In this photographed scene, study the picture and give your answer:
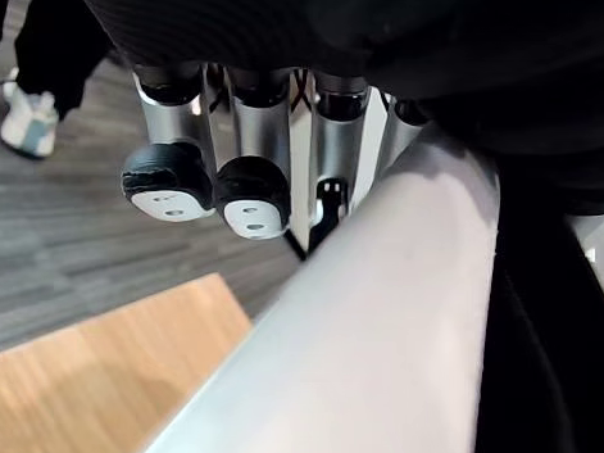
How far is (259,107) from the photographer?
3.83 inches

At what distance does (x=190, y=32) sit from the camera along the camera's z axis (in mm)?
76

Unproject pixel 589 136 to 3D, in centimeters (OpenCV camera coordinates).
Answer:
(4.5, -1.4, 6.1)

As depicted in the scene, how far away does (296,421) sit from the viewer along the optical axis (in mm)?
39

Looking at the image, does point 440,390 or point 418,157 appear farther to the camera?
point 418,157

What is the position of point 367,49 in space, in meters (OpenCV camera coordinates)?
(0.011, -0.029, 0.065)

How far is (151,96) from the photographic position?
9.7 cm

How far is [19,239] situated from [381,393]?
87.2 centimetres

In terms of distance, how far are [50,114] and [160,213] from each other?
0.938 meters

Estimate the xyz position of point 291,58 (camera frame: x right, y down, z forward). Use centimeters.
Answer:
(-0.2, -3.3, 7.9)

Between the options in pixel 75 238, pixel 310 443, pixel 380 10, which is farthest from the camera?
pixel 75 238

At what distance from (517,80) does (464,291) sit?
3.2 cm

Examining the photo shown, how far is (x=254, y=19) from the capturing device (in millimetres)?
71

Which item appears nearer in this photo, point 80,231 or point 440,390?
point 440,390

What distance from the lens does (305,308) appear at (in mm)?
50

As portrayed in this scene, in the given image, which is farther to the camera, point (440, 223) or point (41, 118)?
point (41, 118)

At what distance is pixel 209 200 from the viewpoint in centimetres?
11.8

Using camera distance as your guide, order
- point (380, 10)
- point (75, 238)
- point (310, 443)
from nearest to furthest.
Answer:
point (310, 443) < point (380, 10) < point (75, 238)

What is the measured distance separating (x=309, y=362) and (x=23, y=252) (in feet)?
2.779

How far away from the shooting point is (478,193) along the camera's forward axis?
0.066 meters

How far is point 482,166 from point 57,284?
823 millimetres

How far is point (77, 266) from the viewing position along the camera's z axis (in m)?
0.776

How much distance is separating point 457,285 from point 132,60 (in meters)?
0.079
